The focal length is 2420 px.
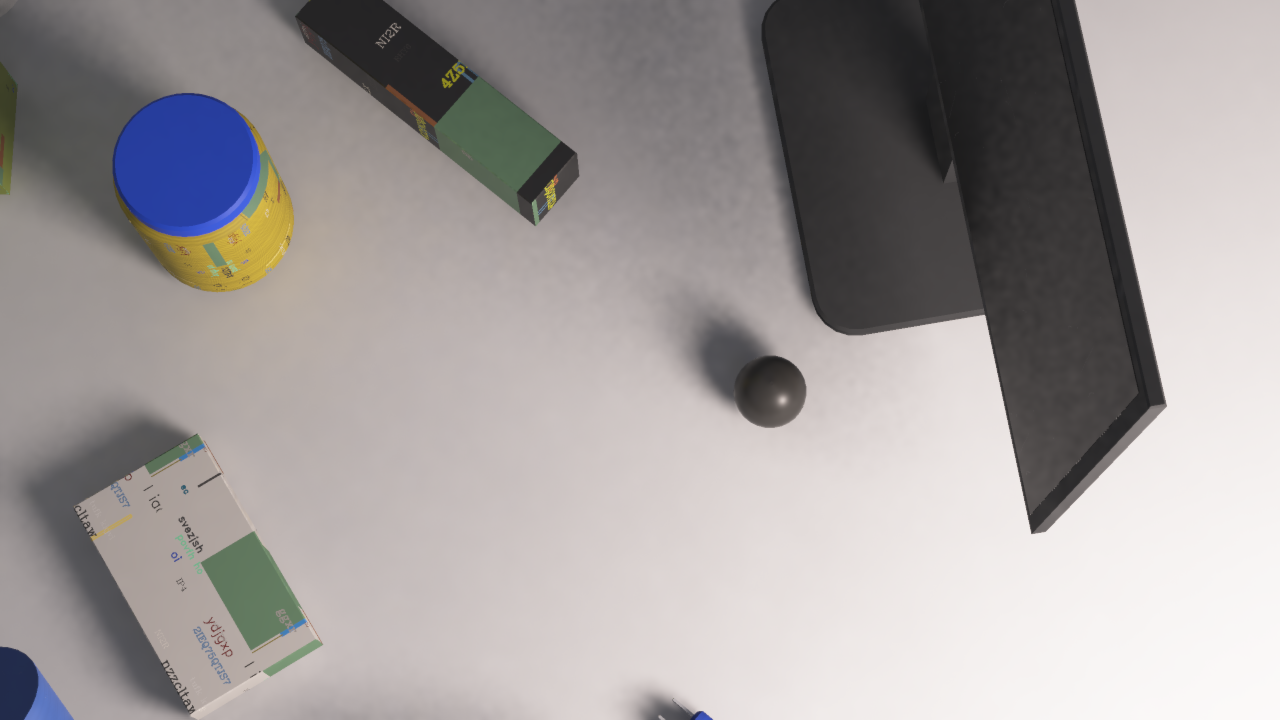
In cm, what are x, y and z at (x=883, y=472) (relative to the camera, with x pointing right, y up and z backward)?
(14.4, -6.6, -143.0)

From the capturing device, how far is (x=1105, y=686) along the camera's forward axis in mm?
1400

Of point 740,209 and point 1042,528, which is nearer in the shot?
point 1042,528

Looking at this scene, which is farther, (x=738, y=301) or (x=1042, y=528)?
(x=738, y=301)

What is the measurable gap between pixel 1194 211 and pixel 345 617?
56.4cm

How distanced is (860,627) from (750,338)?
184mm

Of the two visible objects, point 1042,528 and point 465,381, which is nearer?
point 1042,528

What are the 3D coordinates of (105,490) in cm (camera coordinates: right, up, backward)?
(-31.0, -7.6, -140.4)

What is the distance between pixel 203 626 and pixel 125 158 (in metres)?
0.27

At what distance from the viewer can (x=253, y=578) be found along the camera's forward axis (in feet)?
4.57

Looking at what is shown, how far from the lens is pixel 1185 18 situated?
149.5cm

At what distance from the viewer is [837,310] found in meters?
1.44

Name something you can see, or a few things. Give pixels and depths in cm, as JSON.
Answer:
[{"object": "jar", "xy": [202, 192], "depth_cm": 134.2}]

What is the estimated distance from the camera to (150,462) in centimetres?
140.7

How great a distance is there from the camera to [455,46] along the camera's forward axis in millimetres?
1494

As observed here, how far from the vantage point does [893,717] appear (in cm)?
139.7

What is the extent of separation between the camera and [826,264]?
4.756ft

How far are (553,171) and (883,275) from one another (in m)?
0.21
